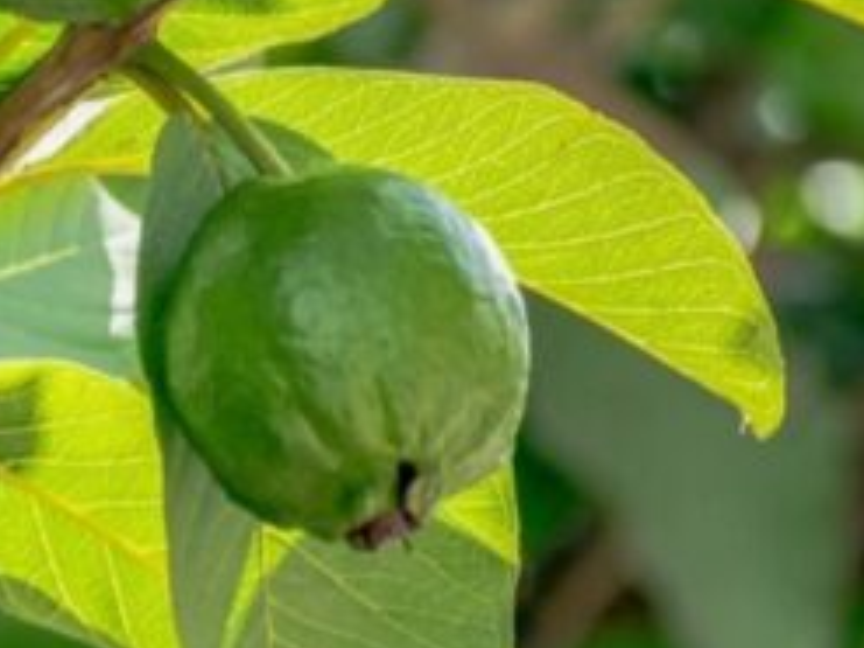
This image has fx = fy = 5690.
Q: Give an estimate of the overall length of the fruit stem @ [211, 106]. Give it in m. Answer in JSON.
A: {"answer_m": 0.026}
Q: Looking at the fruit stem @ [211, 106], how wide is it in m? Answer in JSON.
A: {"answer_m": 0.003}
